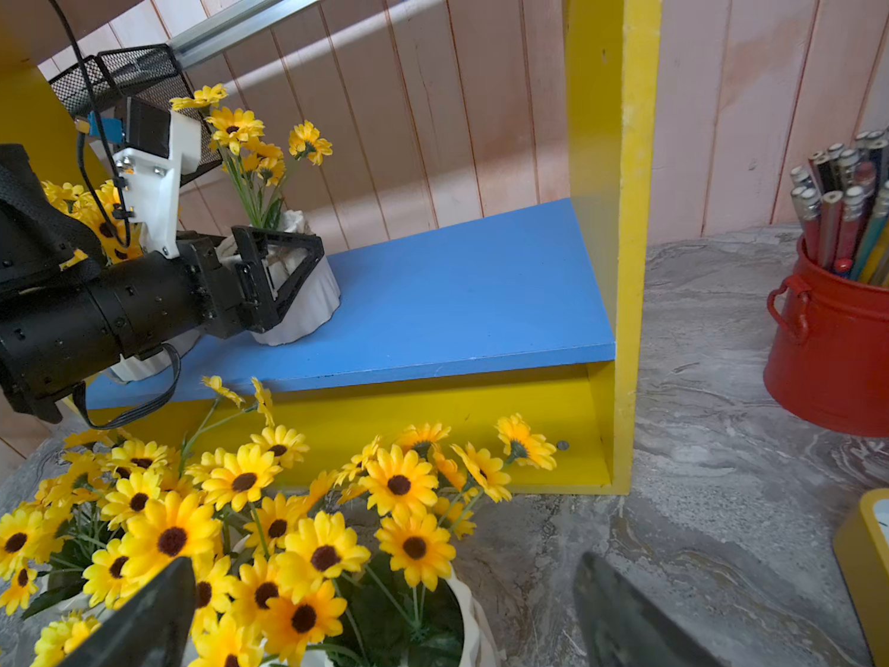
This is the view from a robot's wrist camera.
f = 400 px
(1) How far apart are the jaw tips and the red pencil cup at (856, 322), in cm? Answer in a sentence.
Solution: Measured at the fingertips, my distance to the red pencil cup at (856, 322) is 33.8 cm.
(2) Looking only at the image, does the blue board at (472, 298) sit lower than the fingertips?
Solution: No.
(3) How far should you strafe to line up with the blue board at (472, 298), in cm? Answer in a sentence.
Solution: Compared with the fingertips, the blue board at (472, 298) sits off to the side by 6.4 cm to the right.
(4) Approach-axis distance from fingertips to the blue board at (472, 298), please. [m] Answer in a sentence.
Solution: Counting only the direction the gripper points, the blue board at (472, 298) is ahead of the jaw tips by 0.236 m.
